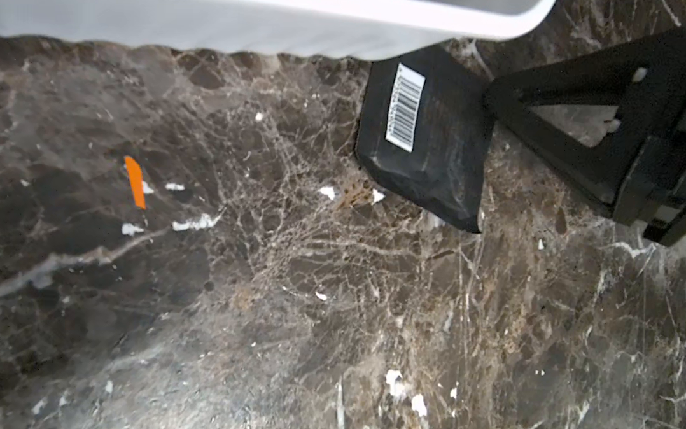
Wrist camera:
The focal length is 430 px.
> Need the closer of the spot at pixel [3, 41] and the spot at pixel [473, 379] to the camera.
The spot at pixel [3, 41]
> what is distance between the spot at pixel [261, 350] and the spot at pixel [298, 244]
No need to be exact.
41mm
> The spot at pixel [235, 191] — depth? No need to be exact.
150mm
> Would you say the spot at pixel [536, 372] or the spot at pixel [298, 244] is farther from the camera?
The spot at pixel [536, 372]
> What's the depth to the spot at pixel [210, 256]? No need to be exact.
142mm
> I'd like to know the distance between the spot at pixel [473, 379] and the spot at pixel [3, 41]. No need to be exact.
247mm
